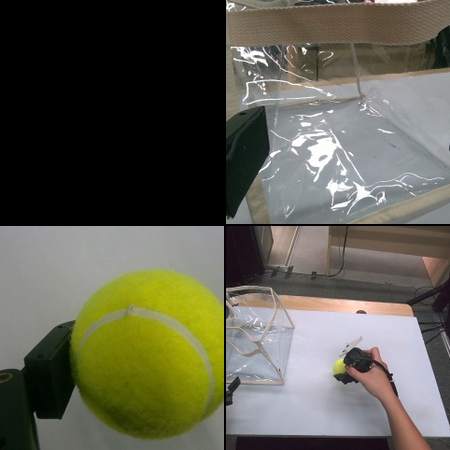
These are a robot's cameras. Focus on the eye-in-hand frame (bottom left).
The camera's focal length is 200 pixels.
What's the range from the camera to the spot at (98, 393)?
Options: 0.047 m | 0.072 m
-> 0.072 m
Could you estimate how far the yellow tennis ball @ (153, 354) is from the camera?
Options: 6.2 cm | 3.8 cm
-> 6.2 cm
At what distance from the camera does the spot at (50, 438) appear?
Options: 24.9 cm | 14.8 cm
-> 14.8 cm
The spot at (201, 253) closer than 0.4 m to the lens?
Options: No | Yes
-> Yes
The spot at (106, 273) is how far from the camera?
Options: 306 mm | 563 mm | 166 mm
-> 166 mm
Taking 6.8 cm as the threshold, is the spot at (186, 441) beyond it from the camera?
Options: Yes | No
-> Yes
